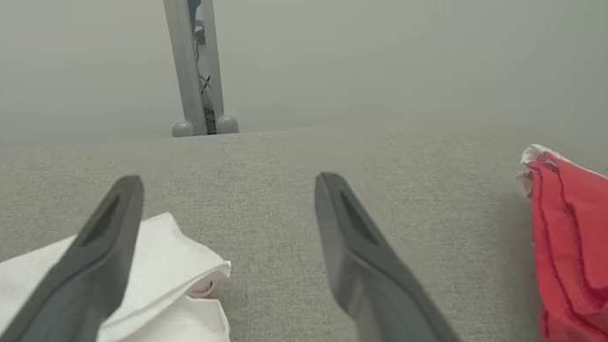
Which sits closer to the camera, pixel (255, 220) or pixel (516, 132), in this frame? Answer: Pixel (255, 220)
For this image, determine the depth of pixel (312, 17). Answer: 65.7 centimeters
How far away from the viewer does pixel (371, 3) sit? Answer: 65.6 centimeters
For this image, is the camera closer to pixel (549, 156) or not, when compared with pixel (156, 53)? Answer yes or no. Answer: Yes
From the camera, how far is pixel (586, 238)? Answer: 24.7 centimeters
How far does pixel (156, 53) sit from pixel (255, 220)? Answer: 44.8 centimeters
